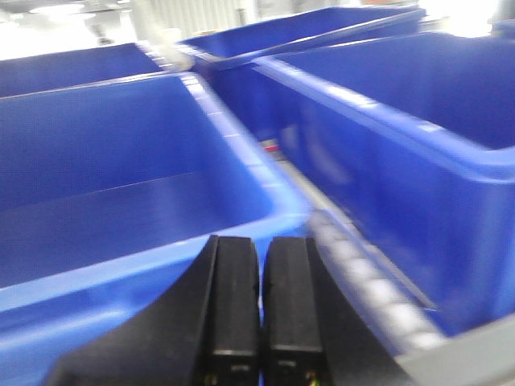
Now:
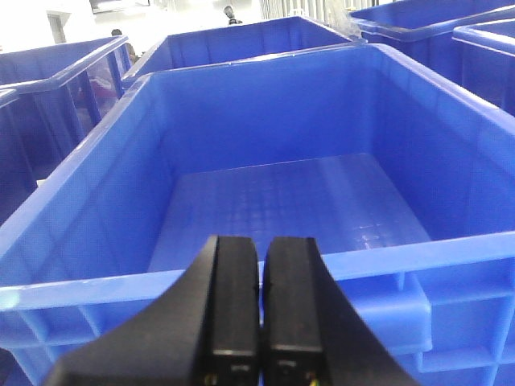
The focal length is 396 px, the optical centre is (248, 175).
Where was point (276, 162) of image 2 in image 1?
[109, 187]
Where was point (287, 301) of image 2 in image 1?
on the gripper
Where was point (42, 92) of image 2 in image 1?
out of view
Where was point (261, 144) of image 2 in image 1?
[90, 171]
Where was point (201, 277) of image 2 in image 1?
on the gripper
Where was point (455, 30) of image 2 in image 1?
[256, 59]
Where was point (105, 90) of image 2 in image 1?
out of view
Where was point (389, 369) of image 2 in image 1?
on the gripper
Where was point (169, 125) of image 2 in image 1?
out of view
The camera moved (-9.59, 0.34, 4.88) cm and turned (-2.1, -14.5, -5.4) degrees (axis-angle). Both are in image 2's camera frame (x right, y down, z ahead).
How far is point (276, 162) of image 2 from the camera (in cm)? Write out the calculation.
Match in image 1: (109, 187)
Lens distortion: small
With the camera's turn undone = (109, 187) rotated by (2.1, 14.5, 5.4) degrees = (215, 164)
Shift in x = 215 - 276 = -61 px
Pixels from centre = 215 - 248 = -33 px
Depth = (focal length * move right - pixels from centre * move ahead) / shift = (396 * (-9.59) - (-33) * 4.88) / (-61) = (-3797.64 - (-161.04)) / (-61) = -3636.6 / (-61) = 59.6 cm
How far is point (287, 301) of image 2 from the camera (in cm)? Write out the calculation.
Match in image 1: it moves with the camera, so can't triangulate
Depth by eye: about 8.5 cm
